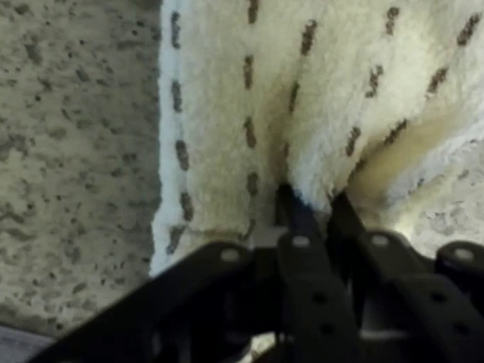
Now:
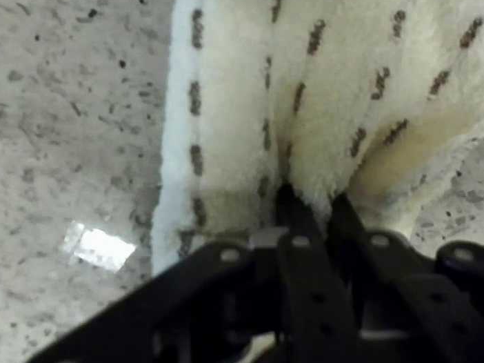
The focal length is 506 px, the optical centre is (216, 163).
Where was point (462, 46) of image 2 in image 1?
moved
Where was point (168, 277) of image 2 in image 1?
on the gripper
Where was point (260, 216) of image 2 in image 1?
moved
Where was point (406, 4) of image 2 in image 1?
moved
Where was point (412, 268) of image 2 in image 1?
on the gripper
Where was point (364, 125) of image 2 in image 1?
moved
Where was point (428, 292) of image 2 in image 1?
on the gripper
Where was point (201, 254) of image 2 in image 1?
on the gripper
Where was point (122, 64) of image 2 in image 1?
out of view
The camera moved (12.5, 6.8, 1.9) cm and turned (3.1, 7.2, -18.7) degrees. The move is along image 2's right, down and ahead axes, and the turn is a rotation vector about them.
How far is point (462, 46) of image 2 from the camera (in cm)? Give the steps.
Match in image 1: it moved, so can't triangulate
Depth by eye ≈ 14.2 cm
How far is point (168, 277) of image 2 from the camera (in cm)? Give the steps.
Match in image 1: it moves with the camera, so can't triangulate
Depth by eye ≈ 11.1 cm
